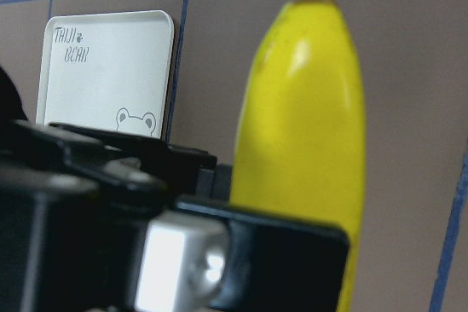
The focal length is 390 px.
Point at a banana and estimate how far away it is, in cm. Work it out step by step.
Position in the image: (298, 164)
Endpoints: (233, 171), (364, 180)
Size in the image = sqrt((364 - 233)**2 + (180 - 171)**2) = 131 px
Actual size ~ 3.7 cm
Depth = focal length * actual size / size in the image = 390 * 3.7 / 131 = 11.0 cm
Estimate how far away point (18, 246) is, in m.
0.075
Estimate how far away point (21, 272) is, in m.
0.074
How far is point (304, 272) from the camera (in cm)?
9.0
